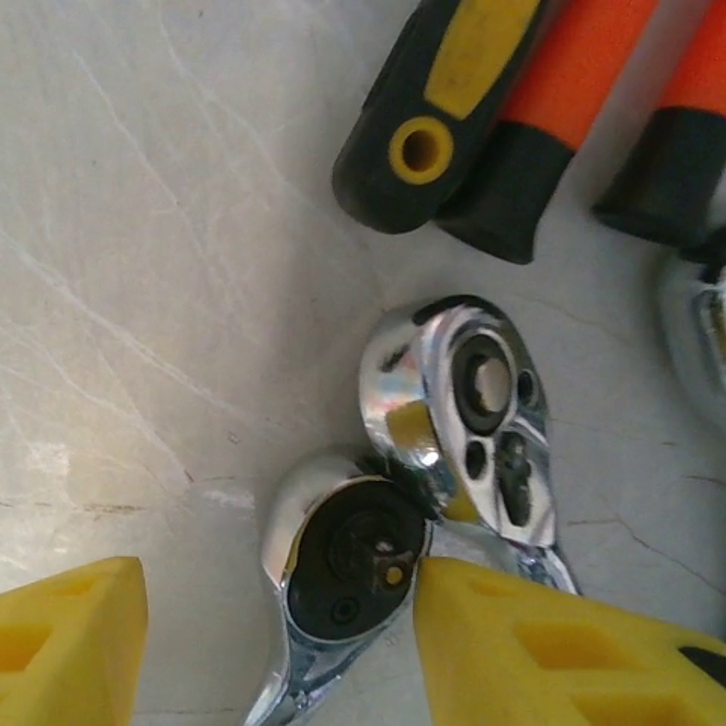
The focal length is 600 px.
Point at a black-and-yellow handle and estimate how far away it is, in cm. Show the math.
Pixel: (440, 89)
Edge pixels: (380, 74), (488, 129)
Apparent size = √((488 - 380)² + (129 - 74)²) = 121 px
Real size ≈ 1.6 cm
Distance from the camera = focal length × real size / apparent size = 600 × 1.6 / 121 = 7.9 cm
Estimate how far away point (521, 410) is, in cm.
8.7
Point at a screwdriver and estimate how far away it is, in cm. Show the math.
Pixel: (493, 212)
Edge pixels: (511, 97), (587, 134)
Apparent size = √((587 - 511)² + (134 - 97)²) = 85 px
Real size ≈ 1.2 cm
Distance from the camera = focal length × real size / apparent size = 600 × 1.2 / 85 = 8.5 cm
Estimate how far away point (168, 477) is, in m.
0.10
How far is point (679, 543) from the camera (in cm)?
11.6
